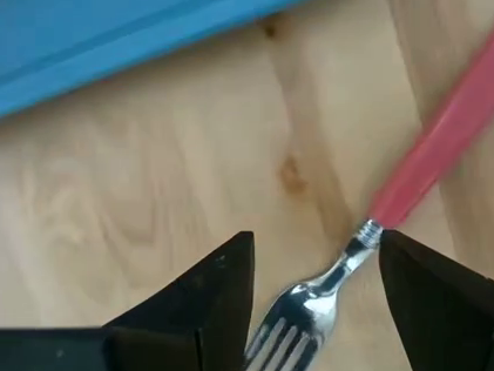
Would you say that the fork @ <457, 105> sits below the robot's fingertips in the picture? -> No.
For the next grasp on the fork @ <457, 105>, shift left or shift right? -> Right.
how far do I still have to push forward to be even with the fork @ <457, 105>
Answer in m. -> Approx. 0.054 metres.
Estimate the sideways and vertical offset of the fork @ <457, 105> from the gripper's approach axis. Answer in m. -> Right: 0.058 metres, up: 0.035 metres.
